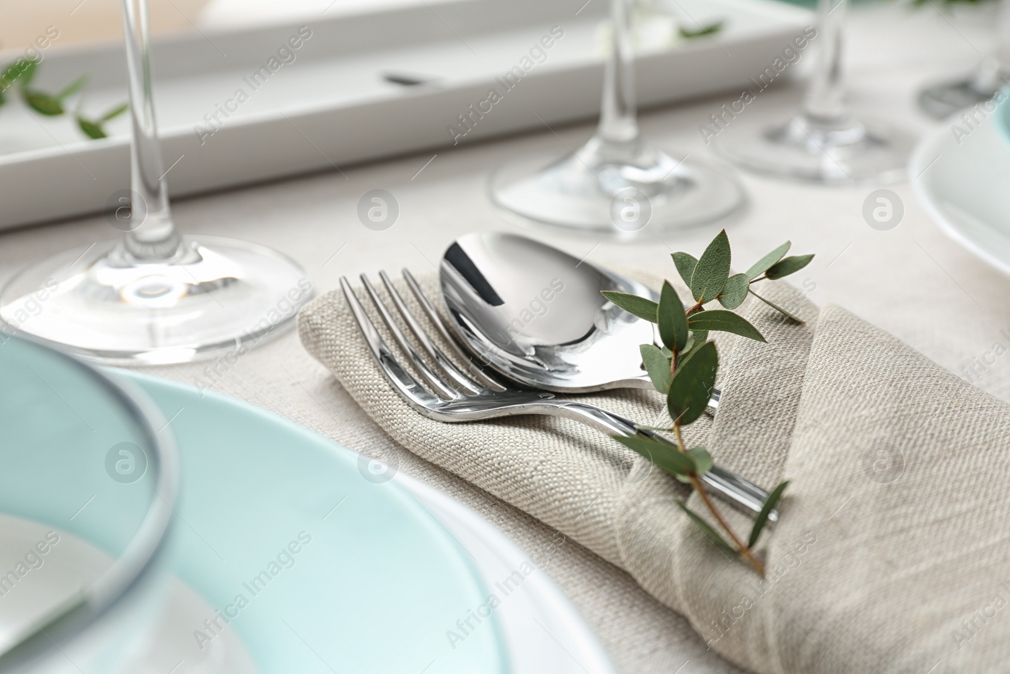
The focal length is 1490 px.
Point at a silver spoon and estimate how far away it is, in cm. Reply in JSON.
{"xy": [545, 315], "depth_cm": 39.1}
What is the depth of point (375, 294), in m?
0.40
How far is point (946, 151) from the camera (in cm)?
51.6
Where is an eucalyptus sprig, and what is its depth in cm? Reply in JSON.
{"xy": [700, 367], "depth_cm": 31.9}
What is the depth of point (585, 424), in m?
0.36
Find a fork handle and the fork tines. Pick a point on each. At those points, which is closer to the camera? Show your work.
Fork handle: at (629, 429), depth ≈ 34.2 cm
Fork tines: at (432, 352), depth ≈ 38.7 cm
Comparison: 34.2 < 38.7
Closer to the camera: fork handle
